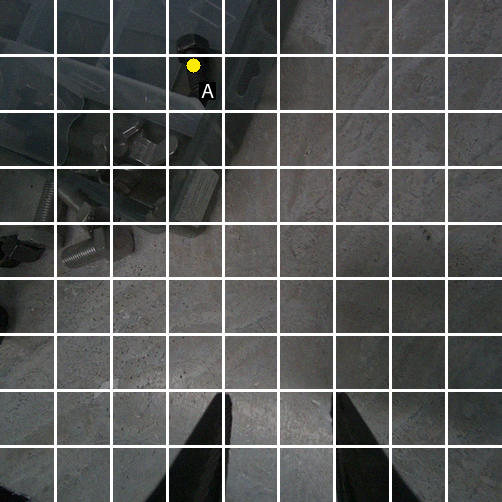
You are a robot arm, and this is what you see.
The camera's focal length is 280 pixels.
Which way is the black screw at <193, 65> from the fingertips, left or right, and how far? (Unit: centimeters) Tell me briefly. Looks like 5.5 cm left.
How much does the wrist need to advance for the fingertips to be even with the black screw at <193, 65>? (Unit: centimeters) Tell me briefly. I'd say 16.7 cm.
